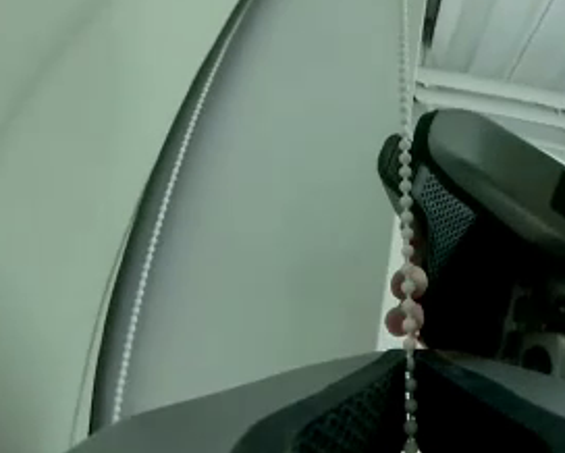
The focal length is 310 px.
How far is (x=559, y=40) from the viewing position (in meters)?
1.127

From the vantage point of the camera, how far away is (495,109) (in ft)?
4.749

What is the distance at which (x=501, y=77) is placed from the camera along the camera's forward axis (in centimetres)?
161.1

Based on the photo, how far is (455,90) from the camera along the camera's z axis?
148.4 centimetres

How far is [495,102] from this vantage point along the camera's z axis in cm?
143.1

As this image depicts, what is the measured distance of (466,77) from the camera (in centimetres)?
139.6

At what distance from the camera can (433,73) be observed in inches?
57.65

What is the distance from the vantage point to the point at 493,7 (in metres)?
1.177

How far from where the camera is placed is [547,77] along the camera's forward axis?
141.3 centimetres
